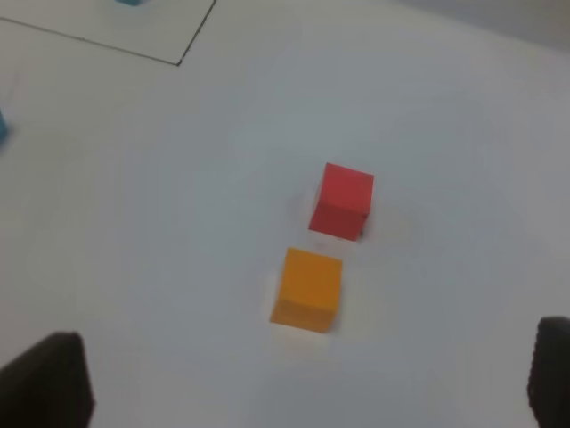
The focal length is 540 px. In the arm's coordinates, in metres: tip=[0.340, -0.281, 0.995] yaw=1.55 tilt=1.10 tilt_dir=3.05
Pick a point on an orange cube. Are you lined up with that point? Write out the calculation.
Orange cube: pixel (307, 289)
Spot straight below the gripper: below the image
Gap right in the image ≈ 0.047 m
Gap up in the image ≈ 0.136 m
Image right, in the arm's axes = (cos(yaw), sin(yaw)) = (cos(1.55), sin(1.55)) = (0.021, 1.000)
Image up, in the arm's axes = (-sin(yaw), cos(yaw)) = (-1.000, 0.021)
Move = gap right · image right + gap up · image up = 0.047 · (0.021, 1.000) + 0.136 · (-1.000, 0.021) = (-0.135, 0.050) m
Goal = tip + move = (0.340, -0.281) + (-0.135, 0.050) = (0.205, -0.231) m
Length of the move = √((-0.135)² + 0.050²) = 0.144 m
Lined up (within 0.02 m)? 0.144 ≥ 0.02, so no
